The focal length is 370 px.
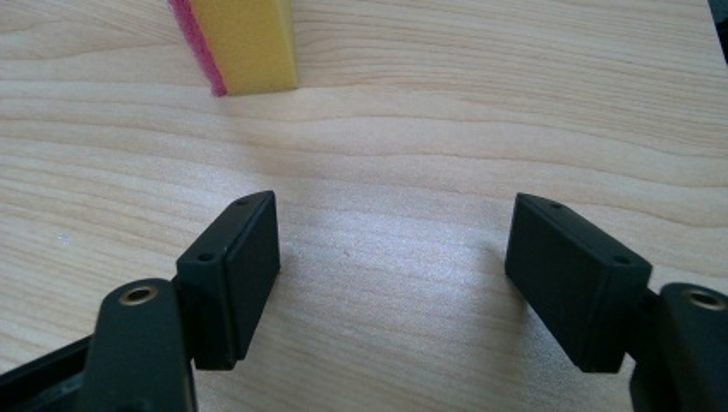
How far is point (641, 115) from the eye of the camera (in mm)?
136

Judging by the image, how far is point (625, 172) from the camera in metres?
0.125

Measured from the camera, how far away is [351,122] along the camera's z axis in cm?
13.2

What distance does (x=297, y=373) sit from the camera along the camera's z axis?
94mm

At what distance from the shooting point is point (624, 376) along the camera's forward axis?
0.084m

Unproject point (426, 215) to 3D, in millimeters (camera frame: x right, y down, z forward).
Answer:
(20, 3, 116)

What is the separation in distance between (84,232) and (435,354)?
10.8cm

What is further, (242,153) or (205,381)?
(242,153)

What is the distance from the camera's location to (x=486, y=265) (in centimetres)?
10.9

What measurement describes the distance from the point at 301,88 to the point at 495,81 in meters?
0.074

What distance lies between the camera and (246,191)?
119mm

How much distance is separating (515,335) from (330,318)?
5.0 cm

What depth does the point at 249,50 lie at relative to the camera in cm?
12.0

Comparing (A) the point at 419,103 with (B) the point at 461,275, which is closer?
(B) the point at 461,275

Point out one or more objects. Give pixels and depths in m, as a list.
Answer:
- sponge (244, 43): 0.118 m

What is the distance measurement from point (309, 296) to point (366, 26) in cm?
11.6

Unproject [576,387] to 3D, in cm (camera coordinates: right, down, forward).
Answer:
(5.4, 4.6, 9.4)

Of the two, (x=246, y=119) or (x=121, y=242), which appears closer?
(x=121, y=242)
